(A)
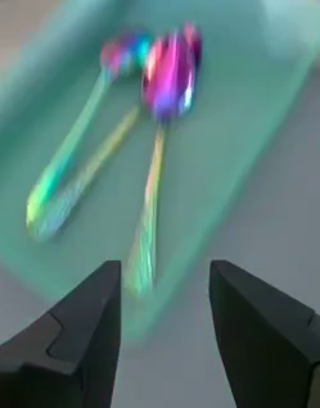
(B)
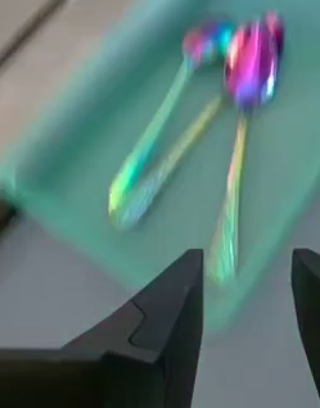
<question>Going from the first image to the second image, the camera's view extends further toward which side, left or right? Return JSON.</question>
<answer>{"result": "left"}</answer>
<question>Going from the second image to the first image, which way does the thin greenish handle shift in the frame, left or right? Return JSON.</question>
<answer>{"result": "left"}</answer>
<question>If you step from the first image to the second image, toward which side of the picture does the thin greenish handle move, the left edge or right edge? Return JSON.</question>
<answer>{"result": "right edge"}</answer>
